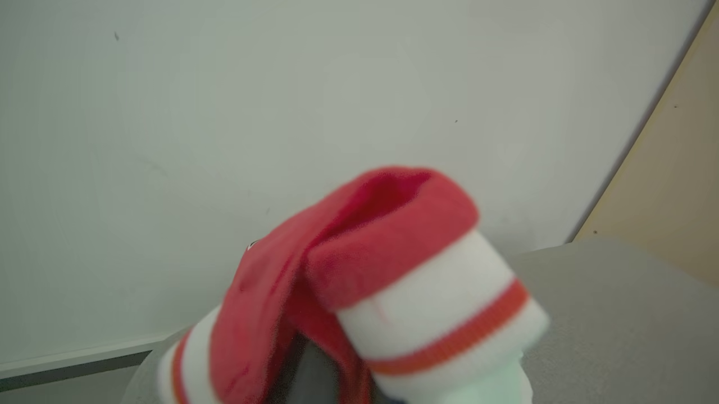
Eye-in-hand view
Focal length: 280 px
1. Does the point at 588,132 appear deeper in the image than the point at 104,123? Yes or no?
yes
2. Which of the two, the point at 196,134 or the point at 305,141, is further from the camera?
the point at 305,141
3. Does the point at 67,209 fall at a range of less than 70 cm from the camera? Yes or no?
yes
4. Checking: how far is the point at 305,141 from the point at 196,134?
approx. 15.0 cm
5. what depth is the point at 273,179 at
approx. 44.4 cm
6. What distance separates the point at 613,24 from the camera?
approx. 50.0 cm
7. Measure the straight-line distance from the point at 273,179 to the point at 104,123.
approx. 21.8 cm
